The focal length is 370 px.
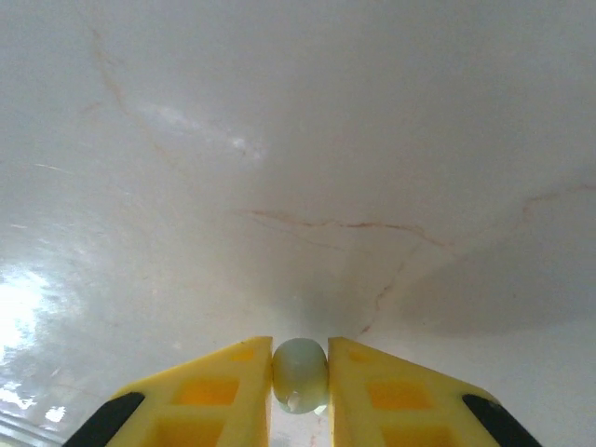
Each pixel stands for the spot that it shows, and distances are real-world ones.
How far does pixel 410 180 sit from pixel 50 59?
74mm

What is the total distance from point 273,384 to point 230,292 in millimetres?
27

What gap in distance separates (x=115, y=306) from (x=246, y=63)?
93 millimetres

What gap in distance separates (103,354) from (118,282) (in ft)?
0.165

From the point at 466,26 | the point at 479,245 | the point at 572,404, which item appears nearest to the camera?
the point at 466,26

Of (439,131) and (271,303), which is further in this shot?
(271,303)

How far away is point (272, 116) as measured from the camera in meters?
0.067

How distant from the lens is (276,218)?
0.267 feet

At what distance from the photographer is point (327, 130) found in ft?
0.219

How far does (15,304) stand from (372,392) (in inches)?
5.33

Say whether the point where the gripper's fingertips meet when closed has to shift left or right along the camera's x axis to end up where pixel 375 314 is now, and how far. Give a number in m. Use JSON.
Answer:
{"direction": "right", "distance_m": 0.019}

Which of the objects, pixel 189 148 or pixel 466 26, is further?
pixel 189 148

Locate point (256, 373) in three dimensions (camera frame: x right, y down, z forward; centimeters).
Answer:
(-0.7, 2.9, 7.0)

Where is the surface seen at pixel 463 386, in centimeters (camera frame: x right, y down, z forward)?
(3.0, 3.0, 6.5)

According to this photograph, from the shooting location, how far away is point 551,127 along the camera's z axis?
0.189 feet

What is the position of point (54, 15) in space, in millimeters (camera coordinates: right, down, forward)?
(-44, -37, 65)

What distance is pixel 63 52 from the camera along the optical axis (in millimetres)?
69

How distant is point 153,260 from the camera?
3.94 inches

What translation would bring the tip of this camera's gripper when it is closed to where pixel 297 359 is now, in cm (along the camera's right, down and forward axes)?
(-0.1, -0.2, -0.8)

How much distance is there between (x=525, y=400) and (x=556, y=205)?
6.5 centimetres

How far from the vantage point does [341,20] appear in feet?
0.183

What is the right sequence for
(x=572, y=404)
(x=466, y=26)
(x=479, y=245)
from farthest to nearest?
(x=572, y=404) > (x=479, y=245) > (x=466, y=26)

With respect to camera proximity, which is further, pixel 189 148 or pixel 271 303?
pixel 271 303

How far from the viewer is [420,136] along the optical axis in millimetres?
63

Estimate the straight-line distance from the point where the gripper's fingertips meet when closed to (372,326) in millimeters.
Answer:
20

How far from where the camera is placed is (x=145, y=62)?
0.067m

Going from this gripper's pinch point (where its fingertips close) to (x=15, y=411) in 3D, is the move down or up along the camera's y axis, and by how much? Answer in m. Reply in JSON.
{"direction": "down", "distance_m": 0.076}
